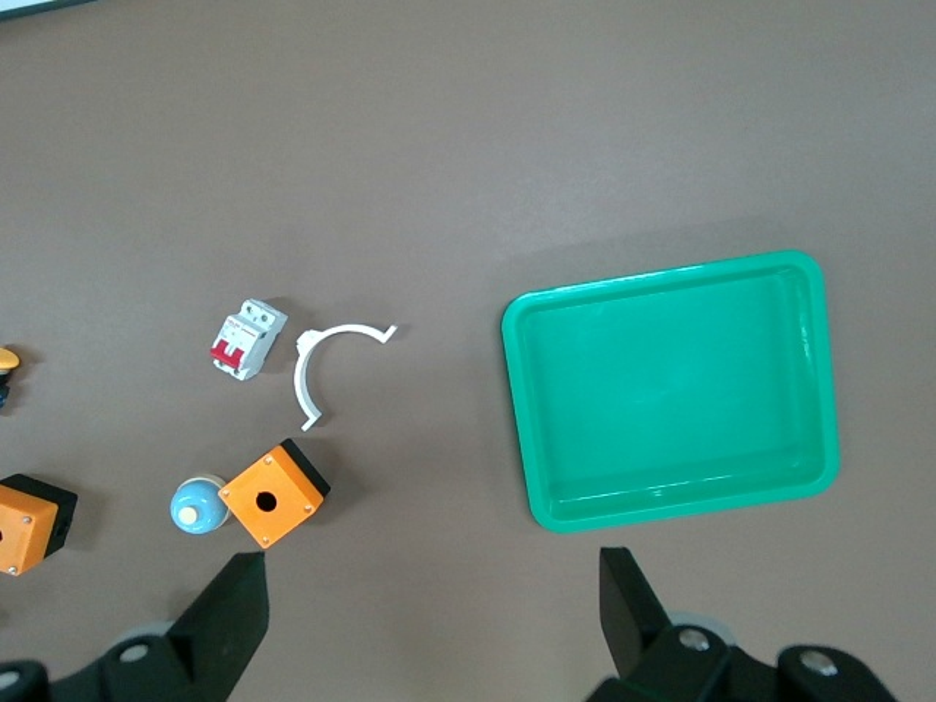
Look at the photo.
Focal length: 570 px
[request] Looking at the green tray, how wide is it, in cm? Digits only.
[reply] 32.8
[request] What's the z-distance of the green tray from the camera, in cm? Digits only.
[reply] 61.5
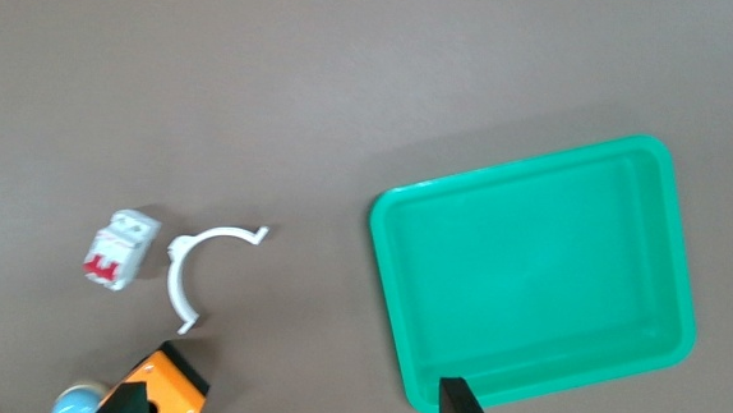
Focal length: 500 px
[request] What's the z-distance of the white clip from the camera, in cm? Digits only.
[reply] 54.4
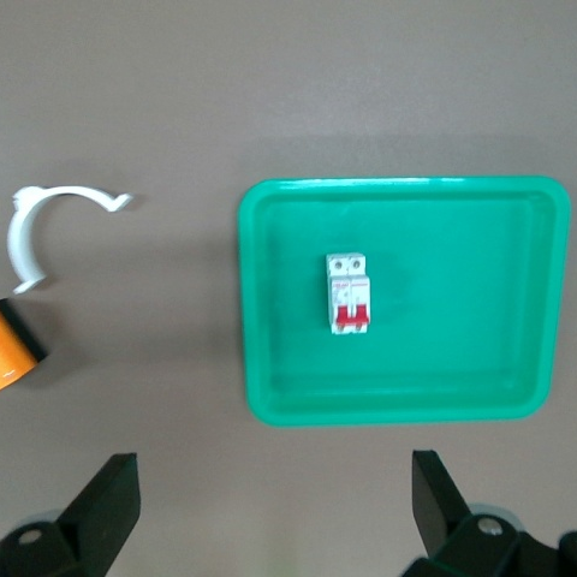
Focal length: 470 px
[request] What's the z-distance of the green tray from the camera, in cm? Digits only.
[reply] 49.3
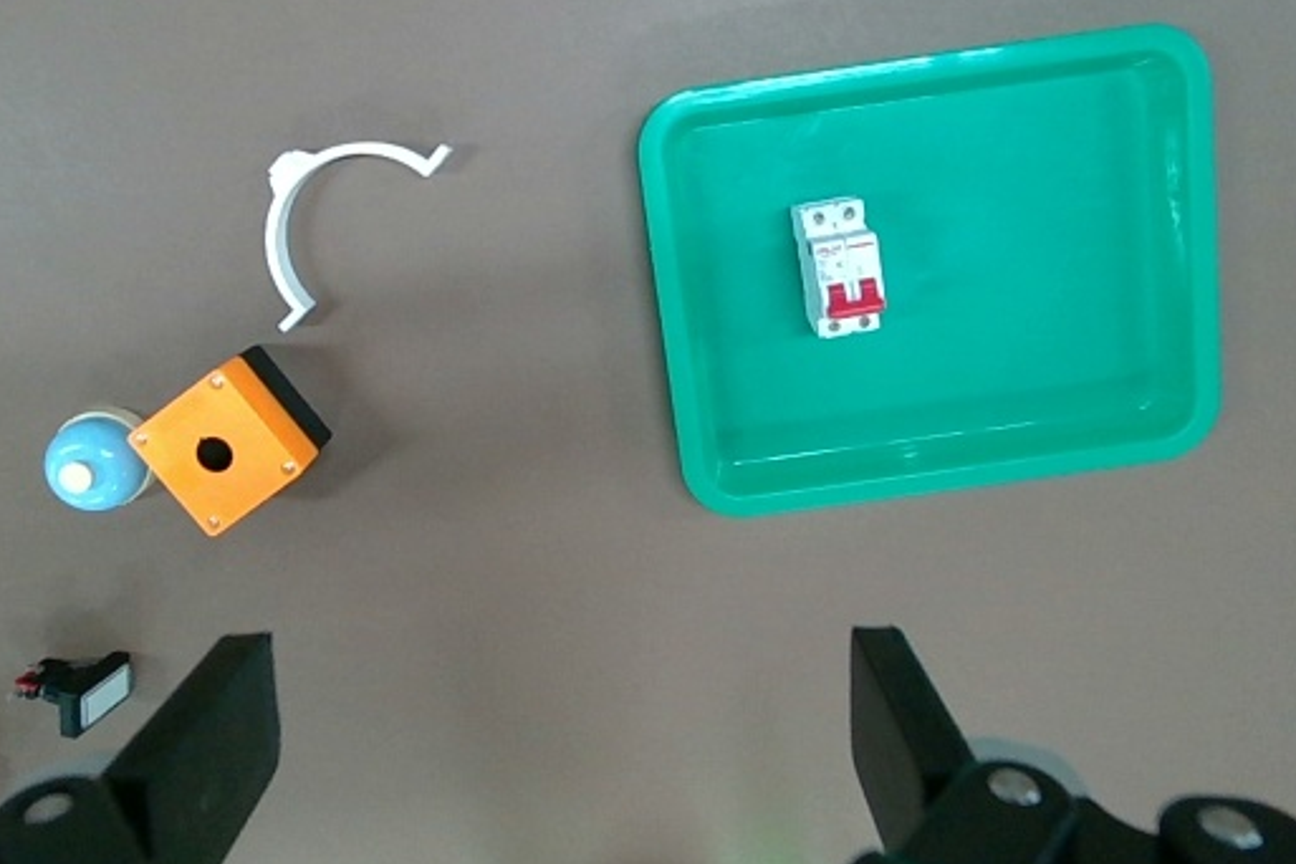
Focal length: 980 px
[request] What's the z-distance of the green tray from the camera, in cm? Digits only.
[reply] 59.1
